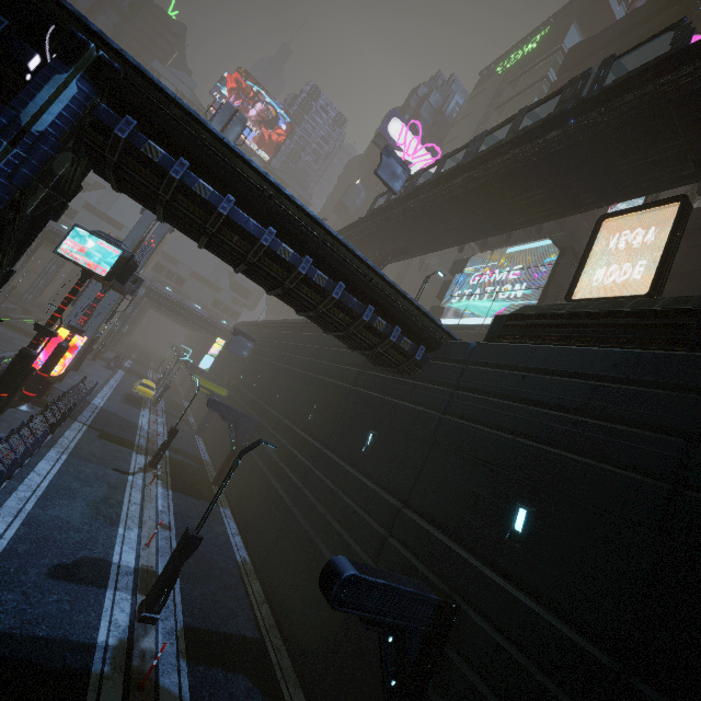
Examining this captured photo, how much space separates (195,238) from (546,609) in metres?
13.1

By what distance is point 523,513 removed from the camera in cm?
816

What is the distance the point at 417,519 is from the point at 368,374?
24.0 feet

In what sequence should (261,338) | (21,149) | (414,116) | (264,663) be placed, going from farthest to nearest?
1. (414,116)
2. (261,338)
3. (264,663)
4. (21,149)

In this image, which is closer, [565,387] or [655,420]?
[655,420]

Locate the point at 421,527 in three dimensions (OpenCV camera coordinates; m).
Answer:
(2.01, 5.03, 9.97)

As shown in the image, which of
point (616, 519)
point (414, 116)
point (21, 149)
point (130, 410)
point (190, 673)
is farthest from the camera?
point (414, 116)

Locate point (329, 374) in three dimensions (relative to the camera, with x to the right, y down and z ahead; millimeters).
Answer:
(-1189, 1311, 19516)

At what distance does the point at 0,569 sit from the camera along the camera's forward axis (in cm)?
895

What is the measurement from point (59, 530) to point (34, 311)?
63817 mm

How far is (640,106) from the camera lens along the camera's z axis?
44.3ft

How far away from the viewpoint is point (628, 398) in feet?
25.2

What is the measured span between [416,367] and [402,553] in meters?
6.48

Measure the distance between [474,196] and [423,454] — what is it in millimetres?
17098

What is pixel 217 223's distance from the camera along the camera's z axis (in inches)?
380

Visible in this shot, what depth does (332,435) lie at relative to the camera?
16516 mm

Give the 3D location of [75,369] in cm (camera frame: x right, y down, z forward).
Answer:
(-2559, 178, 3256)

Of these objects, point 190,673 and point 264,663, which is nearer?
point 190,673

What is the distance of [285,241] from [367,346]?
184 inches

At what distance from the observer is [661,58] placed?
13.4 meters

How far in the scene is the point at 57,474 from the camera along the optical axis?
14.5 m

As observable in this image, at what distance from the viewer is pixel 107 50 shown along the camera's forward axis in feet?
26.2
